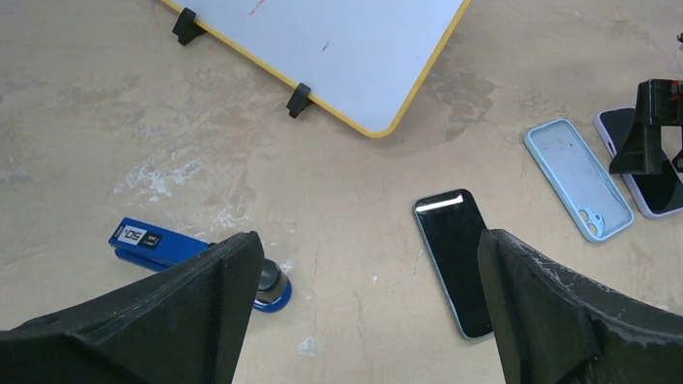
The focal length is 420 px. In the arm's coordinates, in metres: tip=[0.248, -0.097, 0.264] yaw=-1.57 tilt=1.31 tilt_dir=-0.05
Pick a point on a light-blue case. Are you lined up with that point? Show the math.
Light-blue case: at (581, 180)
Spot straight below the gripper: (323, 326)
Offset right in the image ≈ 0.293 m
Offset up in the image ≈ 0.172 m
Image right, in the arm's axes = (cos(yaw), sin(yaw)) = (cos(-1.57), sin(-1.57)) = (0.001, -1.000)
Image up, in the arm's axes = (-sin(yaw), cos(yaw)) = (1.000, 0.001)
Move = offset right · image right + offset up · image up = 0.293 · (0.001, -1.000) + 0.172 · (1.000, 0.001) = (0.172, -0.293) m
Goal = tip + move = (0.248, -0.097) + (0.172, -0.293) = (0.420, -0.390) m
Distance to move = √(0.172² + (-0.293)²) = 0.340 m
Lined up (within 0.02 m)? 0.340 ≥ 0.02, so no
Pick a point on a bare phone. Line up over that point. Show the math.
Bare phone: at (452, 224)
Spot straight below the gripper: (323, 326)
Offset right in the image ≈ 0.124 m
Offset up in the image ≈ 0.102 m
Image right, in the arm's axes = (cos(yaw), sin(yaw)) = (cos(-1.57), sin(-1.57)) = (0.001, -1.000)
Image up, in the arm's axes = (-sin(yaw), cos(yaw)) = (1.000, 0.001)
Move = offset right · image right + offset up · image up = 0.124 · (0.001, -1.000) + 0.102 · (1.000, 0.001) = (0.102, -0.124) m
Goal = tip + move = (0.248, -0.097) + (0.102, -0.124) = (0.350, -0.221) m
Distance to move = √(0.102² + (-0.124)²) = 0.161 m
Lined up before the move (within 0.02 m)? 0.161 ≥ 0.02, so no
